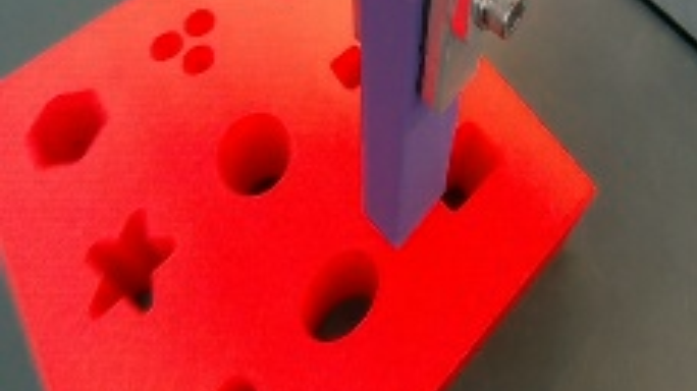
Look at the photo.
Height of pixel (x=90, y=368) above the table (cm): 5.1
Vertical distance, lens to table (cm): 25.0
